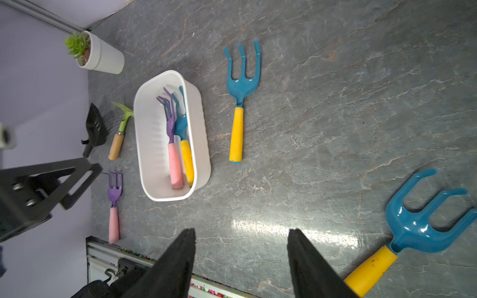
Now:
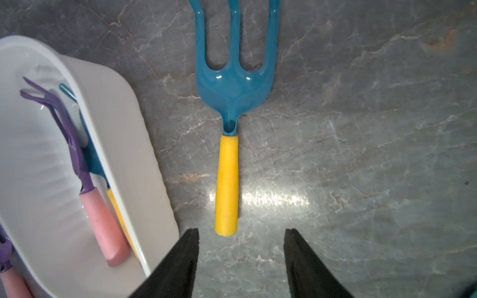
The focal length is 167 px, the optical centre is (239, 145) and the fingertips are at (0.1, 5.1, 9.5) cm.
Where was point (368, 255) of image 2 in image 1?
[319, 178]
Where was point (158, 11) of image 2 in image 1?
[214, 61]
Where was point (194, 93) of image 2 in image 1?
[226, 92]
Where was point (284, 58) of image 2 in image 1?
[264, 72]
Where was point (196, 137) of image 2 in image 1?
[225, 113]
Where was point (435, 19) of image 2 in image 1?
[325, 48]
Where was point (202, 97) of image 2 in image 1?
[229, 93]
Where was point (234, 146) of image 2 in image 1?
[241, 112]
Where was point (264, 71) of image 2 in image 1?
[255, 78]
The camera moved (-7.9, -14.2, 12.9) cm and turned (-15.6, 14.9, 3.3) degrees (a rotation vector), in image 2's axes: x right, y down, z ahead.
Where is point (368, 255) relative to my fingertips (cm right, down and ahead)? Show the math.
Match in image 1: (319, 178)
Lens distortion: small
Without the rotation = (319, 178) rotated by (15.6, -14.9, -3.3) degrees = (270, 128)
Disparity in y = 128 - 255 = -127 px
Pixels from centre = 128 - 145 = -17 px
Depth = (focal length * move down - pixels from centre * move ahead) / disparity = (167 * (-14.2) - (-17) * 12.9) / (-127) = (-2371.4 - (-219.3)) / (-127) = -2152.1 / (-127) = 16.9 cm
Right of the camera ≈ 13.1 cm
Down from the camera ≈ 10.4 cm
From the fingertips = (right, down, depth) - fingertips = (13.1, 10.4, 16.9) - (0.1, 5.1, 9.5) = (13.0, 5.3, 7.4) cm
Between the fingers? no
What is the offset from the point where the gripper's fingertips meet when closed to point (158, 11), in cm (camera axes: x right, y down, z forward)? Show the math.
Match in image 1: (214, 61)
Lens distortion: small, but non-square pixels can throw off triangulation
Estimated depth ≈ 15.3 cm
Right of the camera ≈ -7.5 cm
Down from the camera ≈ -11.4 cm
From the fingertips = (right, down, depth) - fingertips = (-7.5, -11.4, 15.3) - (0.1, 5.1, 9.5) = (-7.6, -16.5, 5.8) cm
Between the fingers? no
